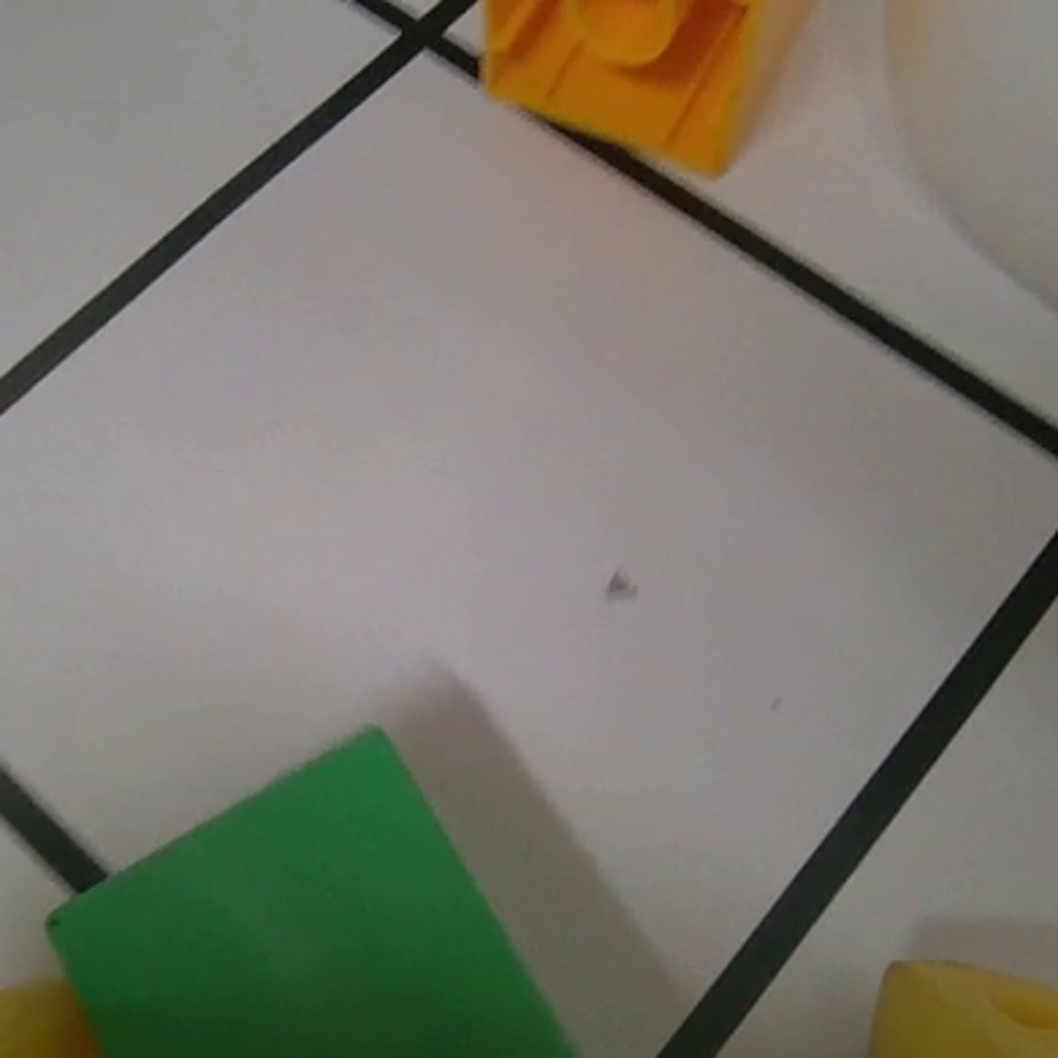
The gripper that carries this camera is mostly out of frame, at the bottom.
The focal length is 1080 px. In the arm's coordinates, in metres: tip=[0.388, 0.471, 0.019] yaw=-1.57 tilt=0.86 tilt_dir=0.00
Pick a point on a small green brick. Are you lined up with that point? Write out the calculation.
Small green brick: at (332, 1015)
Where the gripper would land, going straight down: (489, 1028)
Error right in the image: about -0.012 m
Error up in the image: about 0.000 m
Image right, in the arm's axes = (cos(yaw), sin(yaw)) = (cos(-1.57), sin(-1.57)) = (0.001, -1.000)
Image up, in the arm's axes = (-sin(yaw), cos(yaw)) = (1.000, 0.001)
Move = error right * image right + error up * image up = -0.012 * (0.001, -1.000) + 0.000 * (1.000, 0.001) = (0.000, 0.012) m
New position = tip + move = (0.388, 0.471) + (0.000, 0.012) = (0.388, 0.483) m
Distance to move = sqrt(0.000^2 + 0.012^2) = 0.012 m
Lined up (within 0.02 m)? 0.012 < 0.02, so yes
